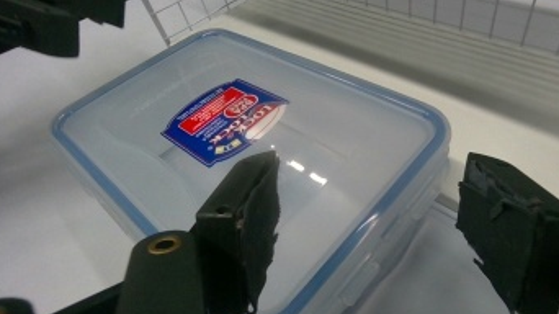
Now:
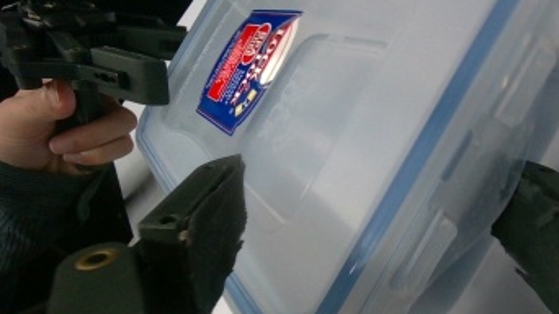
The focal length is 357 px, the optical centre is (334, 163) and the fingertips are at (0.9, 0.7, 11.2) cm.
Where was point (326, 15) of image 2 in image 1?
[302, 113]
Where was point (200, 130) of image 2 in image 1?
[164, 151]
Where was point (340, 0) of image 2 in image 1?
[315, 108]
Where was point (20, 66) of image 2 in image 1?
out of view
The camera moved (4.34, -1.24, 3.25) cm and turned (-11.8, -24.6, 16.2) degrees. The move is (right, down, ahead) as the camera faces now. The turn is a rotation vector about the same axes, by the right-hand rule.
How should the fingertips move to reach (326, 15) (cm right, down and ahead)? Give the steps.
Same point in image 1: (302, 113)
Lens distortion: small
With the camera's turn undone = (302, 113) rotated by (11.8, 24.6, -16.2) degrees = (435, 19)
Shift in x = 435 - 326 = 109 px
Pixels from centre = 435 - 334 = 101 px
Depth = (focal length * move right - pixels from centre * move ahead) / shift = (357 * 4.34 - 101 * 3.25) / 109 = (1549.38 - 328.25) / 109 = 1221.13 / 109 = 11.2 cm
Right of the camera = (x - centre x) * depth / focal length = (326 - 334) * 11.2 / 357 = -0.3 cm
Down from the camera = (y - centre y) * depth / focal length = (15 - 163) * 11.2 / 357 = -4.6 cm
From the fingertips = (right, down, depth) - fingertips = (-0.3, -4.6, 11.2) - (0.9, 0.7, 11.2) = (-1.2, -5.3, 0.0) cm
Between the fingers? no
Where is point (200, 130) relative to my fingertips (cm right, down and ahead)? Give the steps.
Same point in image 1: (164, 151)
Lens distortion: small
With the camera's turn undone = (164, 151) rotated by (11.8, 24.6, -16.2) degrees = (319, 105)
Shift in x = 319 - 200 = 119 px
Pixels from centre = 319 - 334 = -15 px
Depth = (focal length * move right - pixels from centre * move ahead) / shift = (357 * 4.34 - (-15) * 3.25) / 119 = (1549.38 - (-48.75)) / 119 = 1598.13 / 119 = 13.4 cm
Right of the camera = (x - centre x) * depth / focal length = (200 - 334) * 13.4 / 357 = -5.0 cm
Down from the camera = (y - centre y) * depth / focal length = (130 - 163) * 13.4 / 357 = -1.2 cm
From the fingertips = (right, down, depth) - fingertips = (-5.0, -1.2, 13.4) - (0.9, 0.7, 11.2) = (-5.9, -1.9, 2.2) cm
Between the fingers? no
